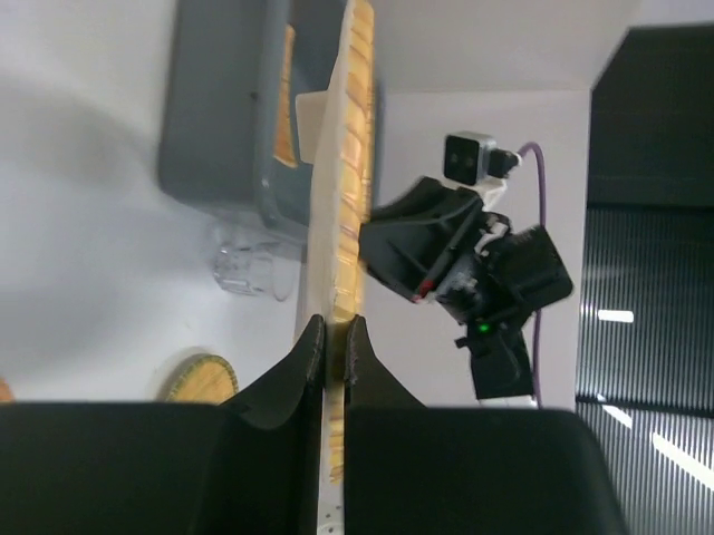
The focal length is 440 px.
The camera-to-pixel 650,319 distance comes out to 83 inches.
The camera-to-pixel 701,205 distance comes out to 81 inches.
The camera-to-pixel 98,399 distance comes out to 16 inches.
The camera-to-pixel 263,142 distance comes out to 16 inches.
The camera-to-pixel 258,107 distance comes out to 16 inches.
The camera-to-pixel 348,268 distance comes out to 5 inches.
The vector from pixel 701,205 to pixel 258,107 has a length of 94 inches.
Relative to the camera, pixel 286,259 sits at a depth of 33 inches.
